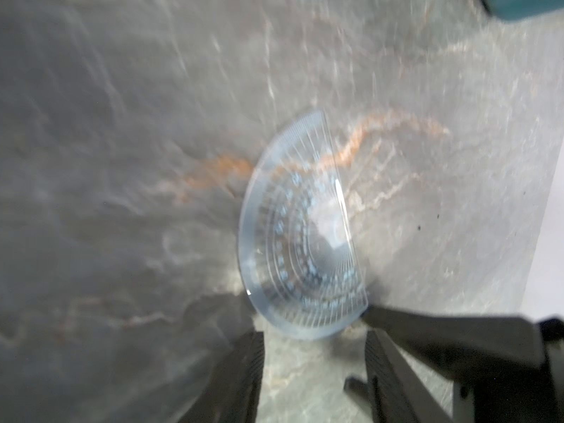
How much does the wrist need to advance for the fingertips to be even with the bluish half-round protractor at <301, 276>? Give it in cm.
Around 2.0 cm to go.
